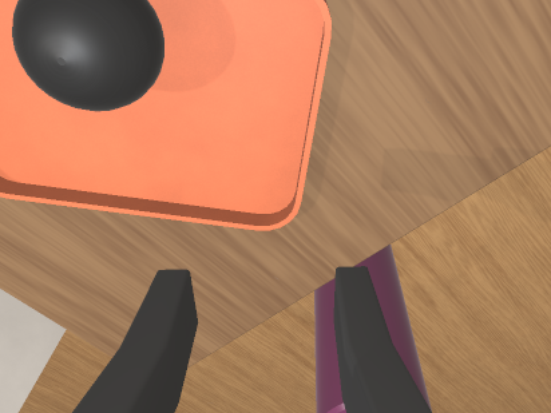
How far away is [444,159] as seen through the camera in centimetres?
23.4

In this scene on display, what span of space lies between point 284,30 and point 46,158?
0.143 meters

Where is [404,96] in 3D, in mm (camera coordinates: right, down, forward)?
(63, -54, 217)

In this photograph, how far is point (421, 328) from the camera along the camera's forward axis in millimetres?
1236

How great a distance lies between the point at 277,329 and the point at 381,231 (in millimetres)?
1059

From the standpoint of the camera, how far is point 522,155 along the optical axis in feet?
0.754

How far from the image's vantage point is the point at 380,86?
214 millimetres

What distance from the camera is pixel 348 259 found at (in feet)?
0.907

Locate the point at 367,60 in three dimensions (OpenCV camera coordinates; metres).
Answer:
(0.043, -0.069, 0.208)

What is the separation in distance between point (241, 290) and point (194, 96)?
5.22 inches

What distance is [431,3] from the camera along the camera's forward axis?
0.630 feet

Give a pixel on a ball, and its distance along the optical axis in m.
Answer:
[88,38], 0.157 m

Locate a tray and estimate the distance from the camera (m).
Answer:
(197,110), 0.225 m

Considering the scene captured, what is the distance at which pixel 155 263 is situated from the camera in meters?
0.287

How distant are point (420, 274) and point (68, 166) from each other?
40.17 inches

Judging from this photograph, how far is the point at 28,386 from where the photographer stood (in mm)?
624
